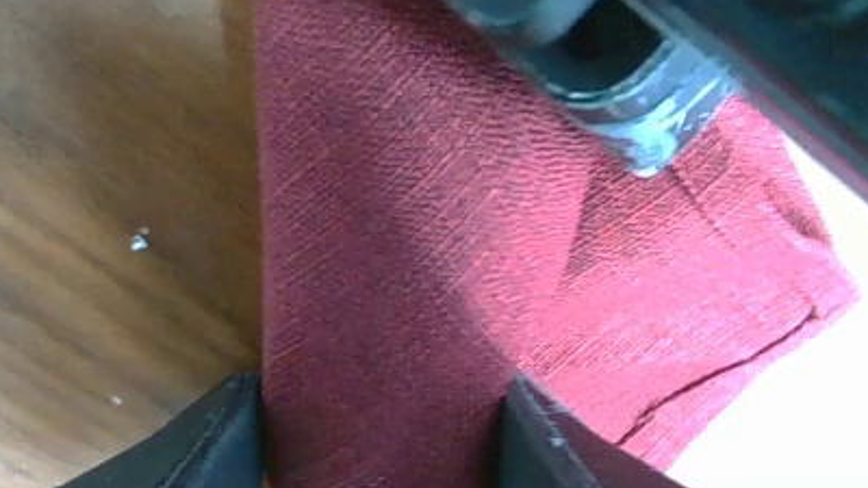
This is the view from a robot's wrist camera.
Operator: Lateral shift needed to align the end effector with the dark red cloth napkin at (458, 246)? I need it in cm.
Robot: 1.3 centimeters to the right
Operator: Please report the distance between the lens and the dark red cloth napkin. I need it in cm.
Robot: 12.3 centimeters
